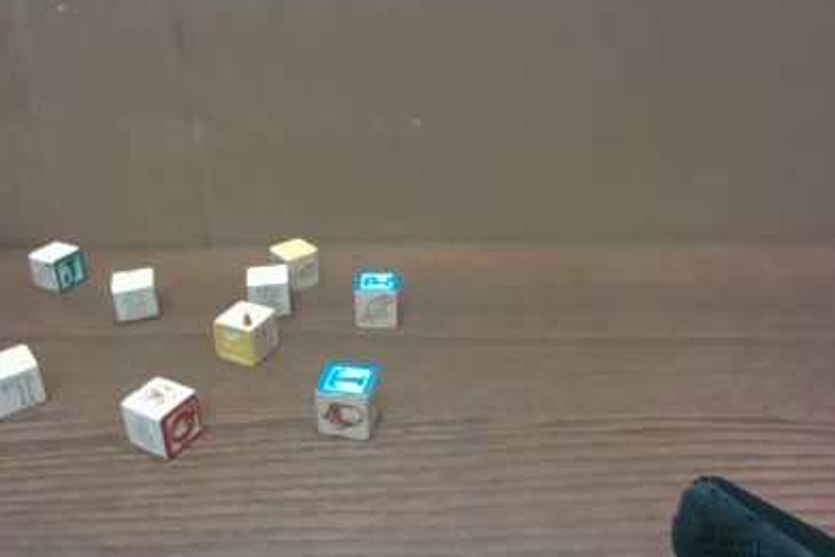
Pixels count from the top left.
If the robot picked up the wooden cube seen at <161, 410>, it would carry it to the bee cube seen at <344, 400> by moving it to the right in the frame.
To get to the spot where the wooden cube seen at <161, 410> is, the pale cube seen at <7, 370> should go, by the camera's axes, 107 millimeters right, 14 millimeters down and 47 millimeters back.
